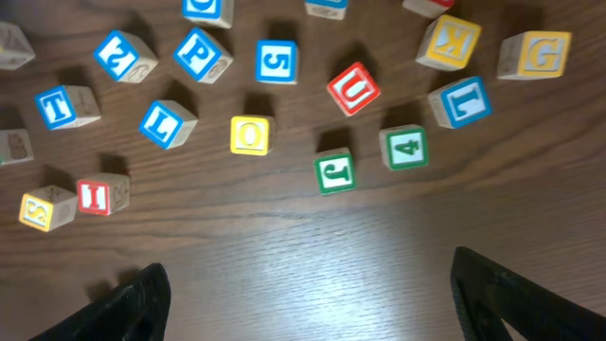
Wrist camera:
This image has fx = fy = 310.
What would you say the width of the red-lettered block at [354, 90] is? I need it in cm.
3.2 cm wide.
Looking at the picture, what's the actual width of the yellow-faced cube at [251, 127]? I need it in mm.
Somewhere near 33 mm.
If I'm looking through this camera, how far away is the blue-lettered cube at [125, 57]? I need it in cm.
Somewhere near 24.5 cm.
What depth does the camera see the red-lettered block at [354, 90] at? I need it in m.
Estimated at 0.234 m.
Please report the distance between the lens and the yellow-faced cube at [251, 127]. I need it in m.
Its depth is about 0.247 m.
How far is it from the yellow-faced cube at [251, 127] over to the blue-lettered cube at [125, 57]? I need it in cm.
11.6 cm or so.
